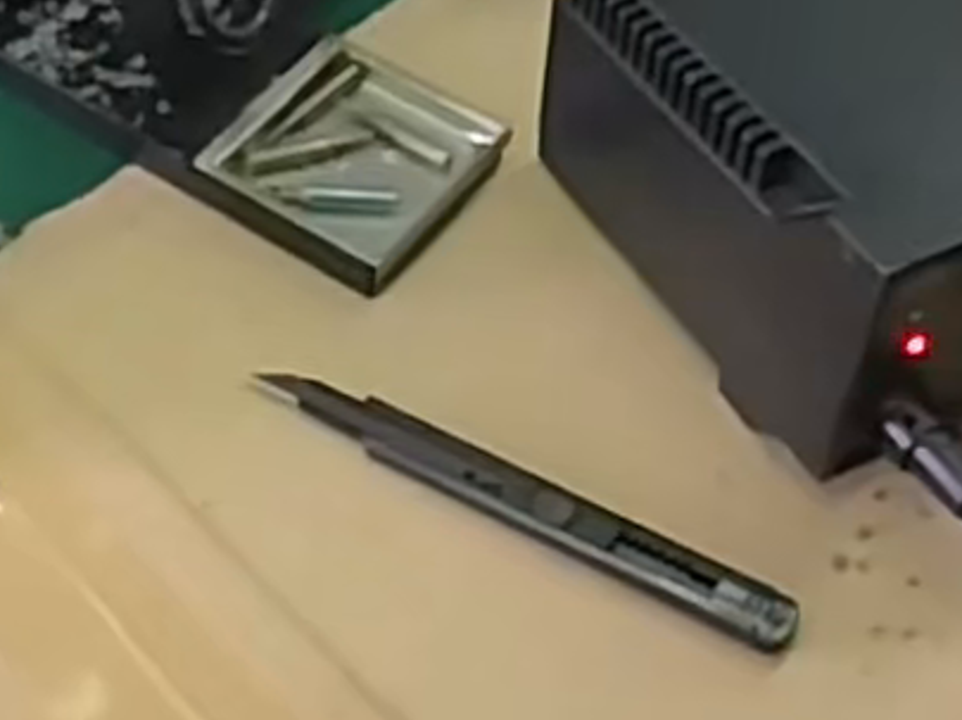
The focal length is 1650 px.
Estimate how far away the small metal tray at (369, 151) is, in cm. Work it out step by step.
Edges: (249, 101), (449, 219)
Actual size across the view: about 7.0 cm
Size in pixels = sqrt((449 - 249)^2 + (219 - 101)^2) = 232 px
Distance from the camera = focal length * actual size / size in pixels = 1650 * 7.0 / 232 = 49.8 cm
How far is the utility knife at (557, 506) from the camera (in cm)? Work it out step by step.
Edges: (258, 374), (794, 641)
Actual size across the view: about 15.5 cm
Size in pixels = sqrt((794 - 258)^2 + (641 - 374)^2) = 599 px
Distance from the camera = focal length * actual size / size in pixels = 1650 * 15.5 / 599 = 42.7 cm
